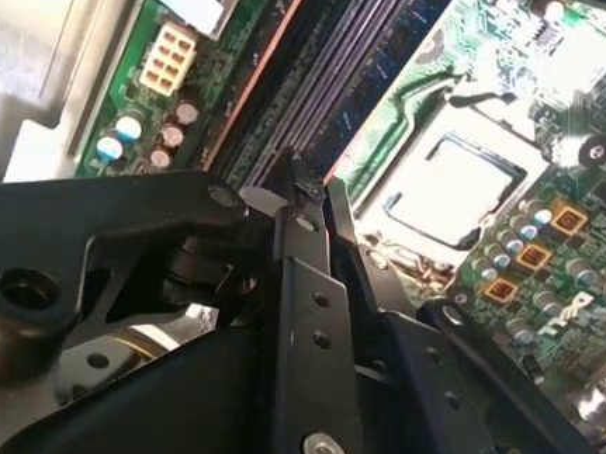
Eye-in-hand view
1. How far does the camera sit from the point at (x=367, y=75)?
1. 3.0cm
2. 9.2cm
3. 5.2cm
4. 16.2cm
4. 16.2cm
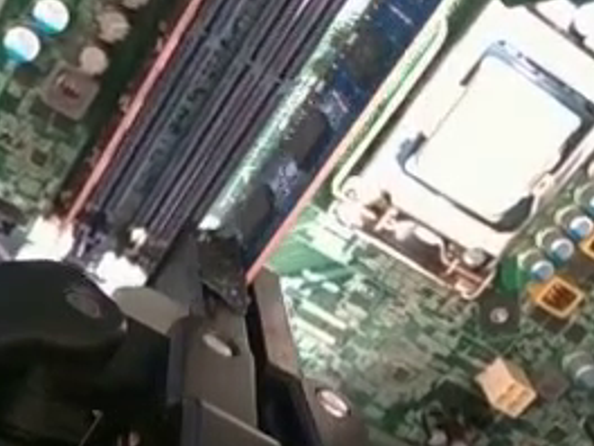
2. How far does the camera sit from the point at (x=444, y=152)?
1. 10.9cm
2. 23.1cm
2. 23.1cm
